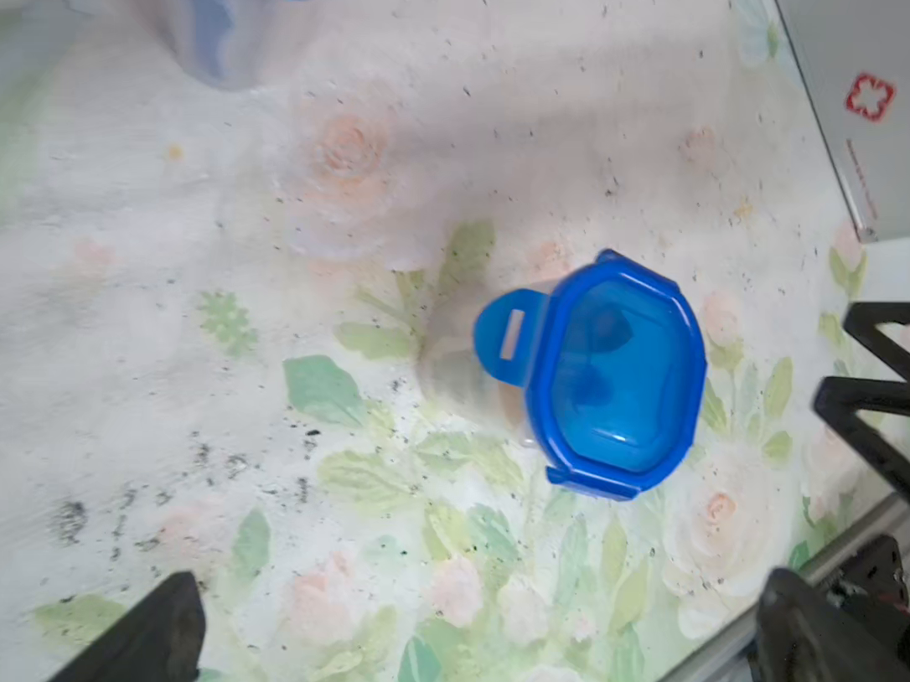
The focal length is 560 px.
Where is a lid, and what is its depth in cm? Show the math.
Position in the image: (602, 347)
Opposite edges: (557, 286), (666, 474)
Size in pixels = sqrt((666 - 557)^2 + (474 - 286)^2) = 217 px
Physical size ≈ 8.3 cm
Distance from the camera = focal length * physical size / size in pixels = 560 * 8.3 / 217 = 21.4 cm
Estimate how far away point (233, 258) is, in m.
0.293
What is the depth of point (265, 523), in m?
0.290
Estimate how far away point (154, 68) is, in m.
0.282
